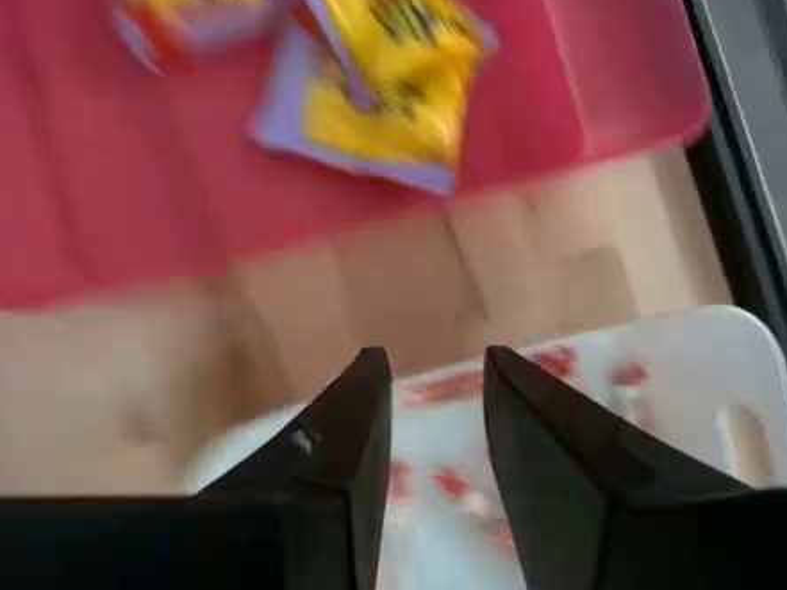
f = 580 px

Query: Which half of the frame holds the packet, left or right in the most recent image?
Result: left
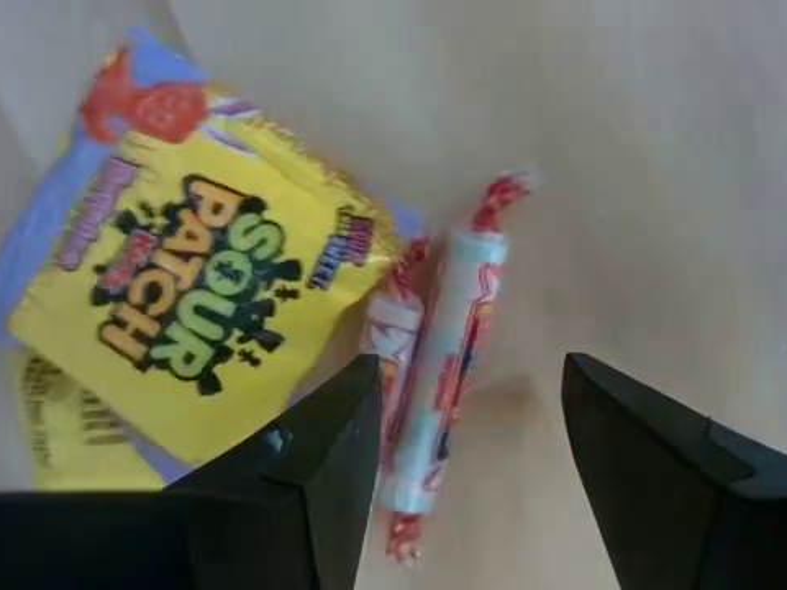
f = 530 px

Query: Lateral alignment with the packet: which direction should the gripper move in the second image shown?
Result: left
